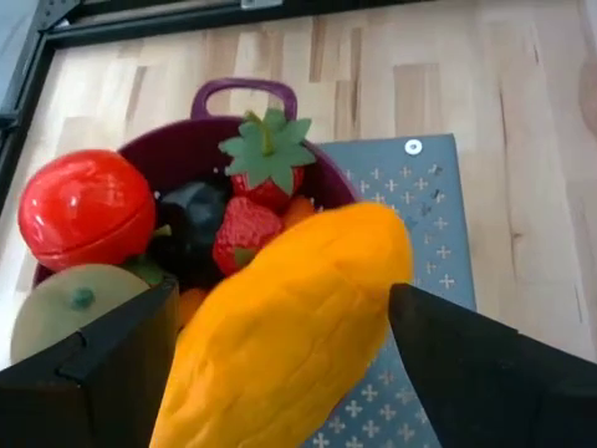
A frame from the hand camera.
**Question:** Assuming the fingertips can cover 4 cm in a straight line, is the red tomato-like ball seen at x=86, y=208 too far for them to reach? Format: JSON
**Answer:** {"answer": true}

**Question:** Compared to the long orange fruit seen at x=281, y=330, is the brown-green oval fruit seen at x=77, y=310 more to the left or to the right in this photo? Format: JSON
**Answer:** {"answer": "left"}

**Question:** Direction in the image for moving the red tomato-like ball seen at x=86, y=208 to the long orange fruit seen at x=281, y=330? Answer up or down. Format: JSON
**Answer:** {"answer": "down"}

